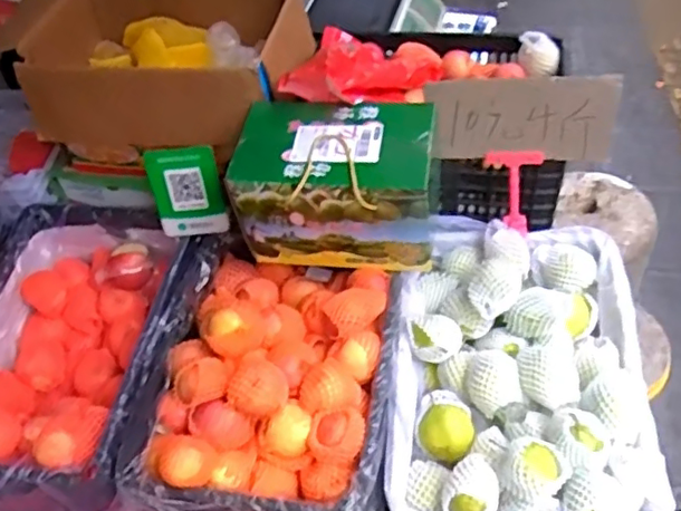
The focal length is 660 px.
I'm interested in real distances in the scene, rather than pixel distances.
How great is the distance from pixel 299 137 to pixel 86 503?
60.8cm

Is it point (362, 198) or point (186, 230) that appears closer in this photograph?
point (362, 198)

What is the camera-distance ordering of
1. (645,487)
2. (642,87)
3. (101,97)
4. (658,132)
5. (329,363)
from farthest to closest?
(642,87) → (658,132) → (101,97) → (329,363) → (645,487)

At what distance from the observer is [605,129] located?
971mm

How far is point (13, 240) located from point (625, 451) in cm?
106.3

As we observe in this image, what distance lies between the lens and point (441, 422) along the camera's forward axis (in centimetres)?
91.2

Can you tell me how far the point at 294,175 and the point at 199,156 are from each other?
0.22m

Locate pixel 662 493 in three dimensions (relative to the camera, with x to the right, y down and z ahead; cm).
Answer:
(40.9, 30.3, 83.2)

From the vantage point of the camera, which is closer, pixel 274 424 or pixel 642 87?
pixel 274 424

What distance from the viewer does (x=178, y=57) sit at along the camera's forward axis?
1.22 m

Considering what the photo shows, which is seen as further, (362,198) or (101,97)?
(101,97)

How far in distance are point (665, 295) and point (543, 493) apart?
116.0cm

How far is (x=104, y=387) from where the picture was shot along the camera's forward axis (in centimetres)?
112.5

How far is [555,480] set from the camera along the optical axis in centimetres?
83.6

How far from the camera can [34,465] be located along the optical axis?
93.5 centimetres

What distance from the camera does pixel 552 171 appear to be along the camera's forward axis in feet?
3.55

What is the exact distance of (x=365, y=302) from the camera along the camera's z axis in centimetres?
101.5

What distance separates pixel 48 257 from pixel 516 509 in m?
0.95

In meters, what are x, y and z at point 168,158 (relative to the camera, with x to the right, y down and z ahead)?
(-0.281, -0.157, 1.068)

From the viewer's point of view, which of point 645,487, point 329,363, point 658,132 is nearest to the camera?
point 645,487

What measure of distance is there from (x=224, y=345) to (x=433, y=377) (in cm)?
32.5

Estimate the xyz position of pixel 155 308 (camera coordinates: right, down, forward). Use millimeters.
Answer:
(-301, 87, 1069)

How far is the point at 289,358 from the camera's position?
99.6cm
